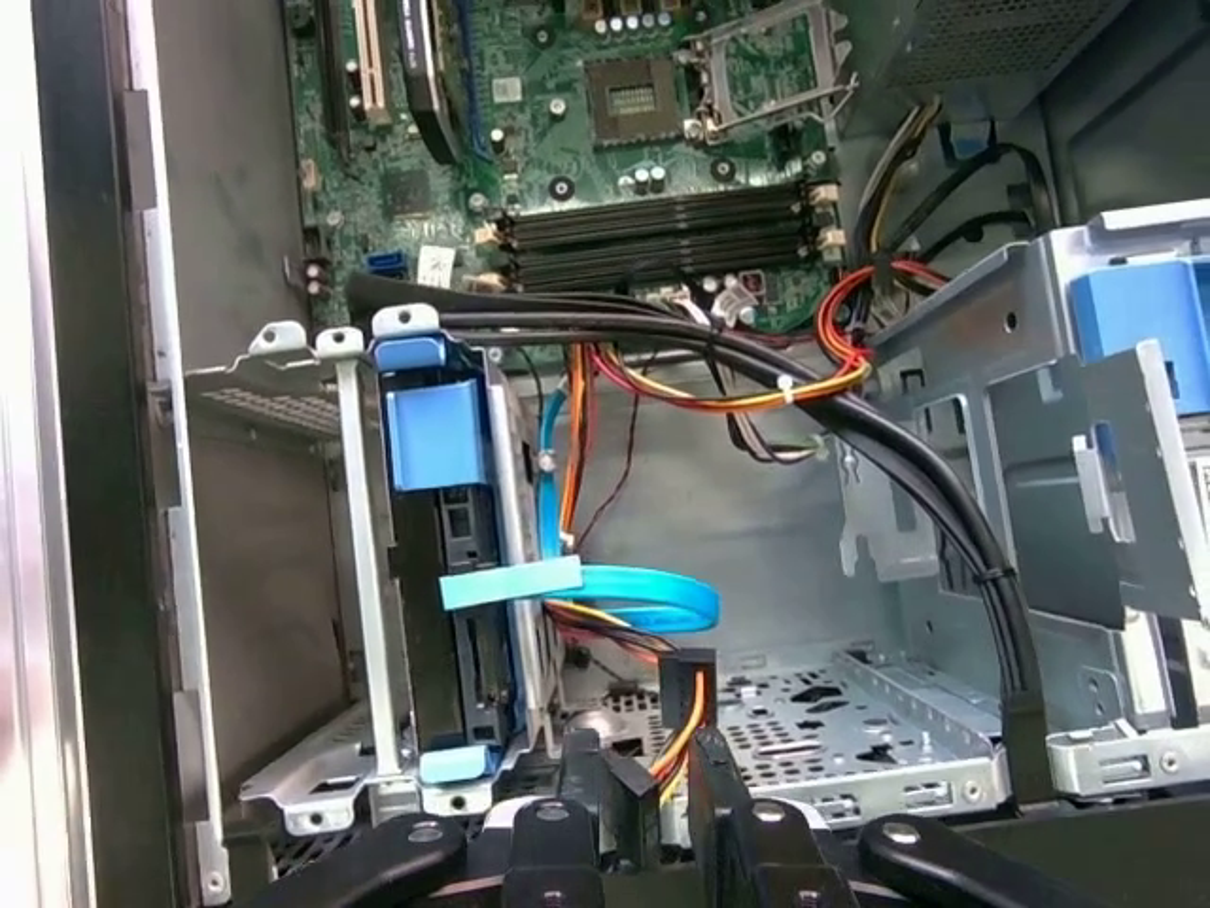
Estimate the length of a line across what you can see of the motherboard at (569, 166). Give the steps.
True span ~ 24.6 cm
Edges: (299, 166), (832, 166)
Span in the image = 832 - 299 = 533 px
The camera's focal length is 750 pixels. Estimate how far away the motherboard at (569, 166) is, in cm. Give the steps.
Distance = focal length * true span / span in the image = 750 * 24.6 / 533 = 34.6 cm
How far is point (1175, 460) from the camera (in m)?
0.159
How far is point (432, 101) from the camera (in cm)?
27.8
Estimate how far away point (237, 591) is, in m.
0.249
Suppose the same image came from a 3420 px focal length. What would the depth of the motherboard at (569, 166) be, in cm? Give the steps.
Distance = focal length * true span / span in the image = 3420 * 24.6 / 533 = 157.8 cm
